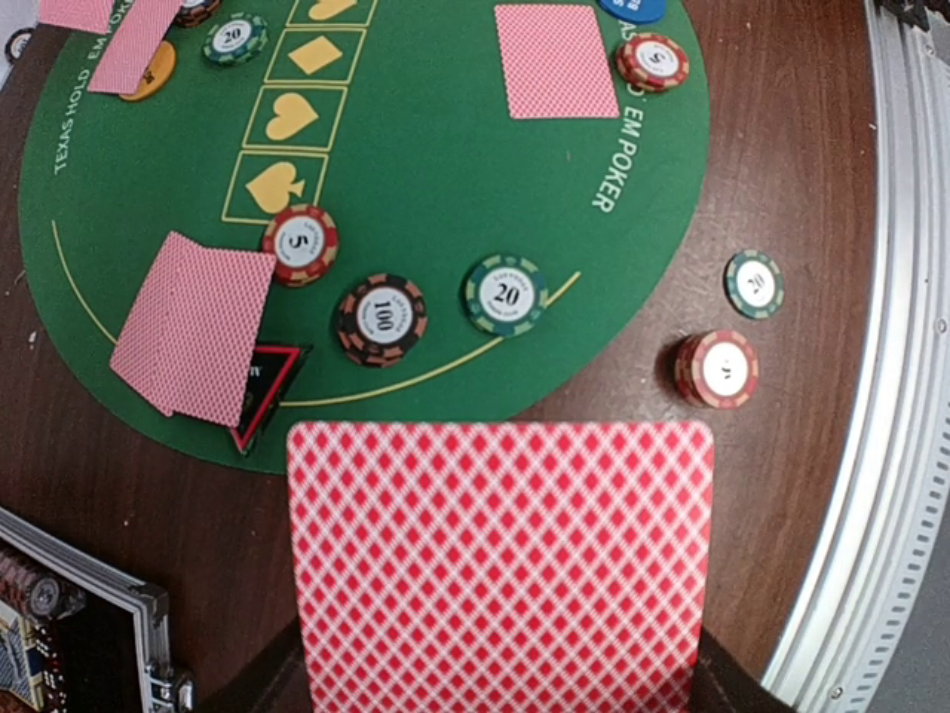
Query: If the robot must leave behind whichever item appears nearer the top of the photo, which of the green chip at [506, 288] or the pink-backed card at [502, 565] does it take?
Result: the pink-backed card
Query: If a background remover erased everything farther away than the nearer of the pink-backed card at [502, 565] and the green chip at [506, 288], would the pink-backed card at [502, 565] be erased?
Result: no
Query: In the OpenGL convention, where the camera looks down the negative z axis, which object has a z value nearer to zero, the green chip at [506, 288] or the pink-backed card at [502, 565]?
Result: the pink-backed card
